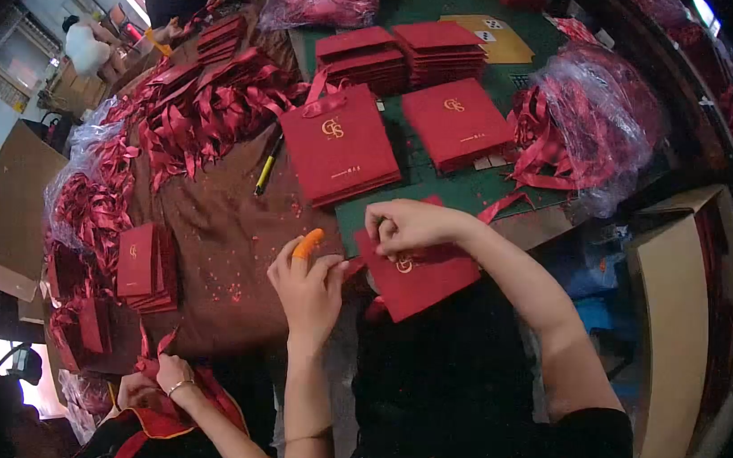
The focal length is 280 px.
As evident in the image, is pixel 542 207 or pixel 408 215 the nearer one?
pixel 408 215

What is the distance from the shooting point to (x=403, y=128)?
1.433 ft

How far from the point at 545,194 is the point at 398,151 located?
0.256 meters

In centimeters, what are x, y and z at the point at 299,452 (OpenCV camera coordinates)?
(-8.8, 30.5, 27.6)

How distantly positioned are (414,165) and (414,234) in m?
0.142

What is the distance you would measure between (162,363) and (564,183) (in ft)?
2.491

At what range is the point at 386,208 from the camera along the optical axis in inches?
13.90

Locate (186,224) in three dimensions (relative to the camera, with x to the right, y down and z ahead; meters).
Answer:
(-0.353, -0.011, 0.458)

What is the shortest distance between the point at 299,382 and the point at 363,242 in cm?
21.6

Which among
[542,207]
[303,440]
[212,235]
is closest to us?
[303,440]

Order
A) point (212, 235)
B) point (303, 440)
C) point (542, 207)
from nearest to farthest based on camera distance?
point (303, 440) < point (542, 207) < point (212, 235)

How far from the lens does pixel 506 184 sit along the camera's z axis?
39.4cm

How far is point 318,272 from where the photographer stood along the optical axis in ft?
1.057

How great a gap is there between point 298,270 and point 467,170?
0.296m

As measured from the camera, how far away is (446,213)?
0.322m

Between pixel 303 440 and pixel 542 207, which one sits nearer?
pixel 303 440

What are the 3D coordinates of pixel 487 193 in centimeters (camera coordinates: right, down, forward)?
(18.8, -5.6, 39.5)

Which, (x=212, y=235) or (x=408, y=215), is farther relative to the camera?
(x=212, y=235)

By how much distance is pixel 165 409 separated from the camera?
0.333 meters

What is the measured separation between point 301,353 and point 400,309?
145 millimetres

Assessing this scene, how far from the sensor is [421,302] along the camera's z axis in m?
0.364

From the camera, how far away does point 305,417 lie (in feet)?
1.049

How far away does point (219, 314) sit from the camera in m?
0.420
